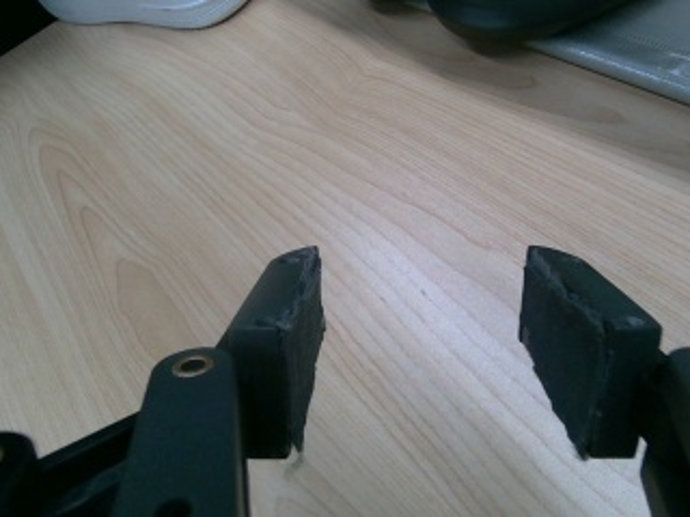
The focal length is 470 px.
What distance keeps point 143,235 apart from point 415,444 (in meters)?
0.187

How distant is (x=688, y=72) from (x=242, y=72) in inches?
10.33

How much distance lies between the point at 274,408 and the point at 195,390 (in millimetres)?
15

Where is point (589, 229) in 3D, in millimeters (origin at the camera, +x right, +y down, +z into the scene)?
(103, -12, 189)

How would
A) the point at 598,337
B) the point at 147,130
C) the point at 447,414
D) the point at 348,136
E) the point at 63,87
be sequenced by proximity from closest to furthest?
the point at 598,337, the point at 447,414, the point at 348,136, the point at 147,130, the point at 63,87

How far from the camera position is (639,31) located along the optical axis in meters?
0.233

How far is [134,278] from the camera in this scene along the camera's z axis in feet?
0.830

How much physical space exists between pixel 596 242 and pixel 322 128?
0.159m

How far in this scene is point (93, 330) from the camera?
0.243 m

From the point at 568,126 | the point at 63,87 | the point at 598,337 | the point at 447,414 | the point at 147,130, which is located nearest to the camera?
the point at 598,337

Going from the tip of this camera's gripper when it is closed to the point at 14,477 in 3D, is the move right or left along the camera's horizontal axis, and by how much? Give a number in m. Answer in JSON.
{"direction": "left", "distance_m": 0.056}

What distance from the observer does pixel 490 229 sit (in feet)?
0.667

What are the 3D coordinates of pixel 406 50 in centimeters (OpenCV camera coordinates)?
(3.8, -12.8, 28.5)

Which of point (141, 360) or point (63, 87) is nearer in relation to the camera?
point (141, 360)

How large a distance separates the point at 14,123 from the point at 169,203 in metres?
0.194

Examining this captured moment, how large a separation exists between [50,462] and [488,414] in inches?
5.42

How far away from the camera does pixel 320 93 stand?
28.8cm

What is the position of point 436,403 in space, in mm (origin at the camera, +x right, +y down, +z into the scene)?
(34, 54, 172)

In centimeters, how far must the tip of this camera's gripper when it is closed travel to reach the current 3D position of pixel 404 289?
9.0

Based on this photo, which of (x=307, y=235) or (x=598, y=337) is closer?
(x=598, y=337)

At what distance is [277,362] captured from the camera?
74mm

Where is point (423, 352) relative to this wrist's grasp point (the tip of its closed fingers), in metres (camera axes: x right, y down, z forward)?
(0.013, 0.029, 0.073)

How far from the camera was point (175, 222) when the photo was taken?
0.265m

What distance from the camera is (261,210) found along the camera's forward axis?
25.1 centimetres

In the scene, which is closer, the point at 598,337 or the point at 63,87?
the point at 598,337

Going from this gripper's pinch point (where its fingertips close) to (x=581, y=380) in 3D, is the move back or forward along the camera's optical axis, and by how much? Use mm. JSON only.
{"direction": "back", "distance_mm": 35}

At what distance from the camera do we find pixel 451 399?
17.1 cm
